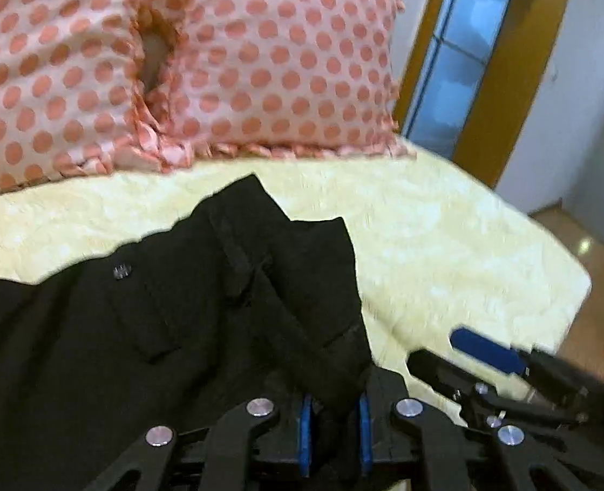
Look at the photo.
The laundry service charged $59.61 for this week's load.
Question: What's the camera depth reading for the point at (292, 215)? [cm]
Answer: 34.8 centimeters

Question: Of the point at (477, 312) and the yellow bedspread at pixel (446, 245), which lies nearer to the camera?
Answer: the point at (477, 312)

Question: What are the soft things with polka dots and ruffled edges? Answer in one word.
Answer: Pillows

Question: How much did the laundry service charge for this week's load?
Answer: $59.61

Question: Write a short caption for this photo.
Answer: A robot gripper handles a piece of fabric over a bed.

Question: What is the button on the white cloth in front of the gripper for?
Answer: The cloth in front of the gripper is black, not white.

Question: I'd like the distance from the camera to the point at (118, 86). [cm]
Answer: 35.3 centimeters

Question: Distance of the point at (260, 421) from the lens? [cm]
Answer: 7.1 centimeters

